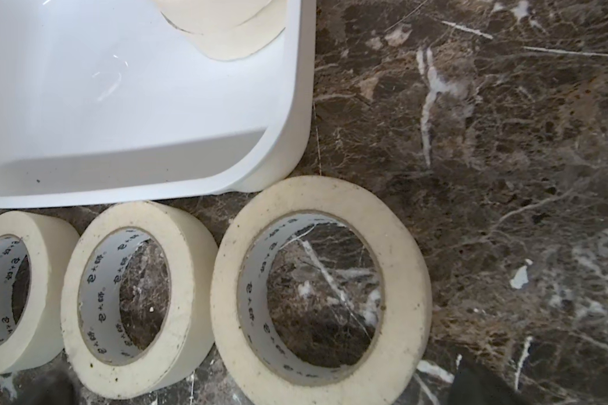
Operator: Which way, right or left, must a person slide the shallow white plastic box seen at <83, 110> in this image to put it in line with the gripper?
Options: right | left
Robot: right
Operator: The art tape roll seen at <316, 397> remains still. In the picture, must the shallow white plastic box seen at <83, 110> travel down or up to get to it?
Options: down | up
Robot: down
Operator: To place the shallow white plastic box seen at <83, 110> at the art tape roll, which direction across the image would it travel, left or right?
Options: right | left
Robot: right
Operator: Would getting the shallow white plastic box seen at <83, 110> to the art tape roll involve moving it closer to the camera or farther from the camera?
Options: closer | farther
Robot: closer
